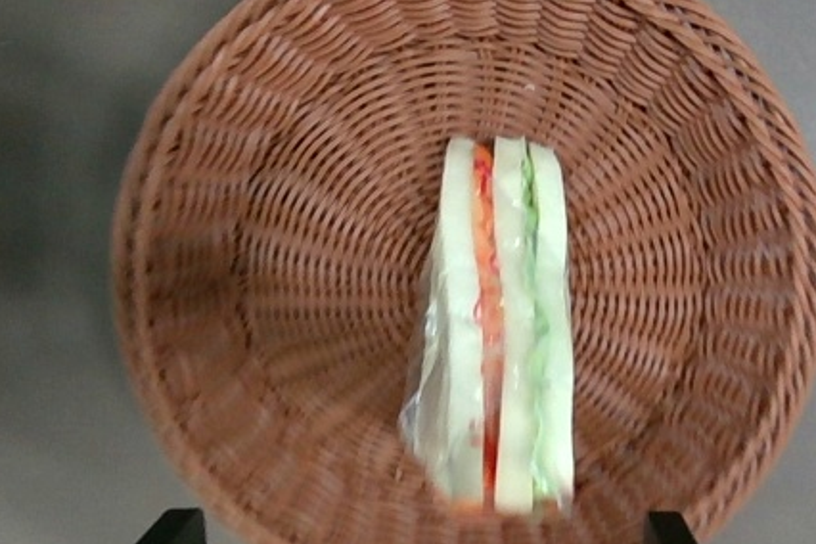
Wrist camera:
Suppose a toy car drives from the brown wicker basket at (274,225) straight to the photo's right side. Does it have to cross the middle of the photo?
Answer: yes
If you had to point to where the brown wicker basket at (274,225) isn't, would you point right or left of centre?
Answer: right
